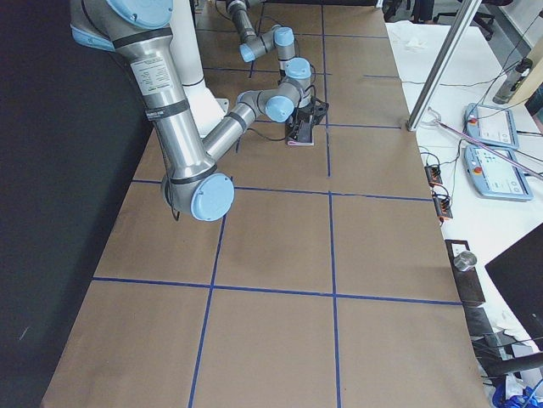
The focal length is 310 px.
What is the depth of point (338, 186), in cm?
125.8
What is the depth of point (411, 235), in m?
1.131
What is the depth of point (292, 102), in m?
0.929
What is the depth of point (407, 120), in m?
1.439
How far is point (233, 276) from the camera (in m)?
1.041
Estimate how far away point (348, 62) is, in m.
1.757
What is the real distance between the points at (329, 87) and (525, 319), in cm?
124.6
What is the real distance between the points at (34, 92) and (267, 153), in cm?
81.0
